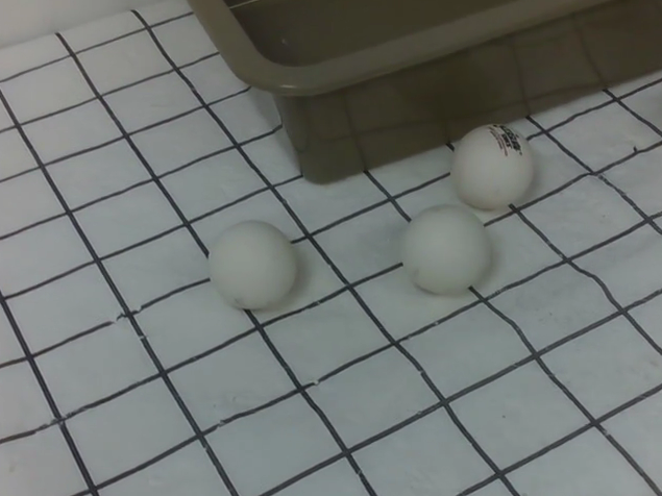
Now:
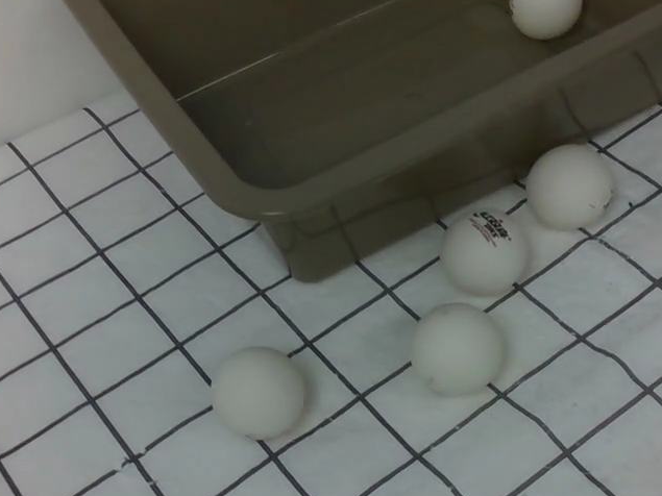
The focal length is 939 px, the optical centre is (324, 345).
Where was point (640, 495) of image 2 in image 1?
[599, 399]
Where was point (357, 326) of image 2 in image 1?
[356, 226]
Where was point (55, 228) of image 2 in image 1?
[88, 110]
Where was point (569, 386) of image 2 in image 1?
[548, 298]
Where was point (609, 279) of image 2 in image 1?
[603, 212]
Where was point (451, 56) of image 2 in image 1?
[486, 3]
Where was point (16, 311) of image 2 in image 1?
[39, 176]
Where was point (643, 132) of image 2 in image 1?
[658, 88]
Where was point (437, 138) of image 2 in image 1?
[451, 39]
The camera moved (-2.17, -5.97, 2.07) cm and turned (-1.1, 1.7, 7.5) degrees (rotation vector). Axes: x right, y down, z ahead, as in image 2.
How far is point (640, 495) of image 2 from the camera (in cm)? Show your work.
Match in image 1: (599, 399)
Lens distortion: small
Corrected for the turn = (599, 399) rotated by (1.1, -1.7, -7.5) degrees = (572, 346)
Parallax in y = 346 - 495 = -149 px
Pixels from centre = 346 - 345 = 1 px
Depth = (focal length * move down - pixels from centre * move ahead) / parallax = (939 * (-5.97) - 1 * 2.07) / (-149) = (-5605.83 - 2.07) / (-149) = -5607.9 / (-149) = 37.6 cm
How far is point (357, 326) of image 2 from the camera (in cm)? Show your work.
Match in image 1: (356, 226)
Lens distortion: small
Corrected for the turn = (356, 226) rotated by (1.1, -1.7, -7.5) degrees = (311, 206)
Parallax in y = 206 - 326 = -120 px
Pixels from centre = 206 - 345 = -139 px
Depth = (focal length * move down - pixels from centre * move ahead) / parallax = (939 * (-5.97) - (-139) * 2.07) / (-120) = (-5605.83 - (-287.73)) / (-120) = -5318.1 / (-120) = 44.3 cm
